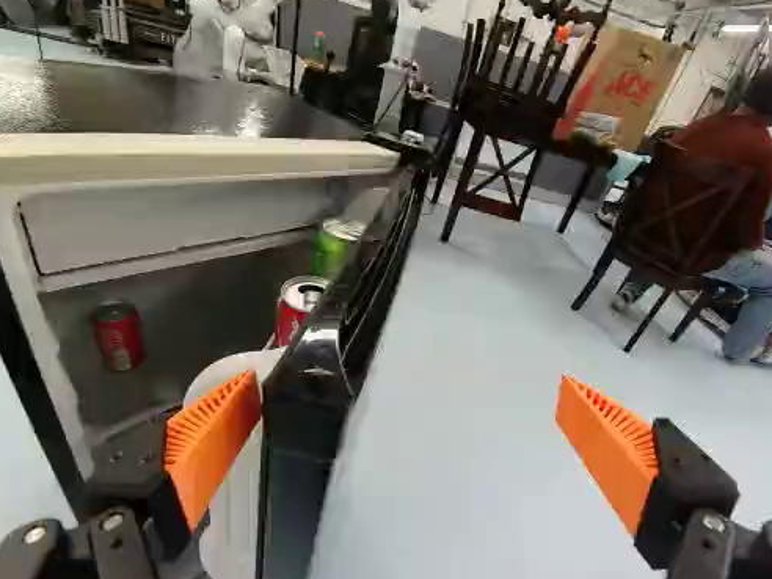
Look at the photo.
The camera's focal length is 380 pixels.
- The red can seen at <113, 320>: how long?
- Roughly 10.8 centimetres
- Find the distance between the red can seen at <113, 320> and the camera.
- Roughly 53.3 centimetres
